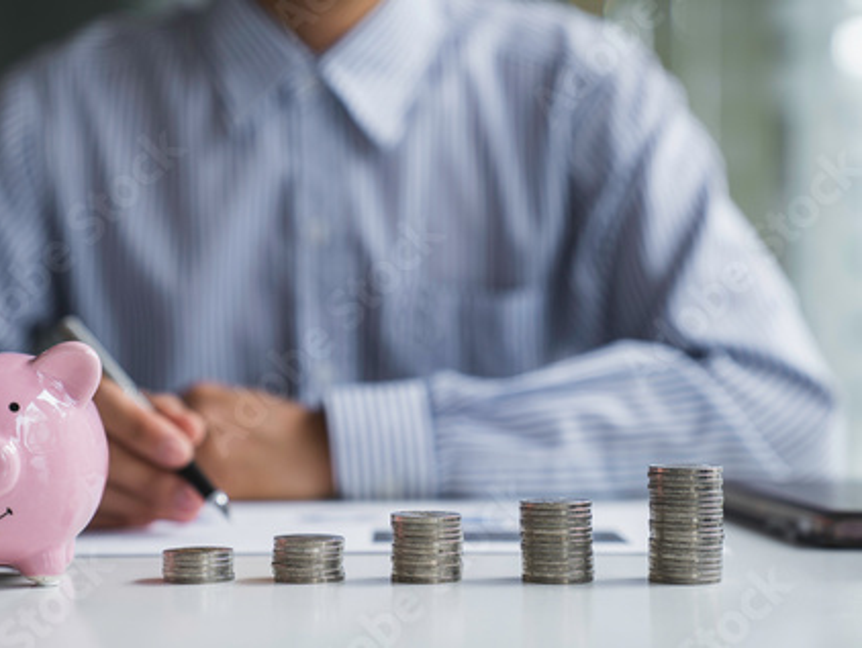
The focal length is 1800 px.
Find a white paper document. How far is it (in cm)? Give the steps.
Location: (358, 526)
Opposite edges: (80, 538), (648, 518)
Size in pixels = √((648 − 80)² + (538 − 518)²) = 568 px
True size ≈ 25.6 cm
Distance from the camera = focal length × true size ÷ size in pixels = 1800 × 25.6 ÷ 568 = 81.1 cm
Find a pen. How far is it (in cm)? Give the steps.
Location: (135, 393)
Opposite edges: (68, 315), (229, 516)
Size in pixels = √((229 − 68)² + (516 − 315)²) = 258 px
True size ≈ 11.4 cm
Distance from the camera = focal length × true size ÷ size in pixels = 1800 × 11.4 ÷ 258 = 79.5 cm
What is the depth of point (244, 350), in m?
1.23
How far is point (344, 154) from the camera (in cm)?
123.3
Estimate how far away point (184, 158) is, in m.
1.25
